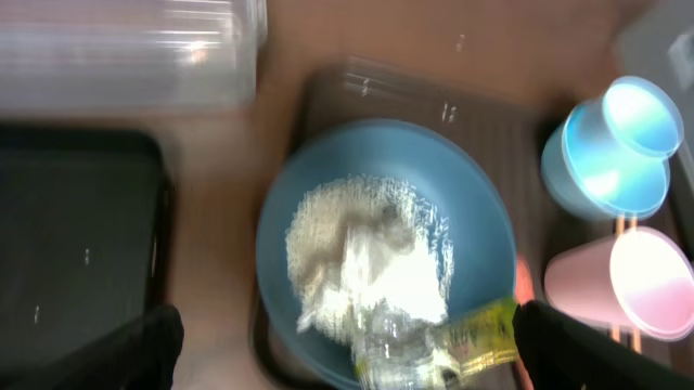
Measure the sideways offset of the blue bowl at (380,146) from the jaws.
=> 2.8 centimeters right
right shift needed to reach the cup at (620,280)? (yes/no)
=> yes
What is the projected distance from the fingertips to the blue bowl at (380,146) along the approach direction?
=> 24.6 centimeters
How far is the cup at (620,280) beyond where the jaws currently end, along the gripper axis?
=> 13.6 centimeters
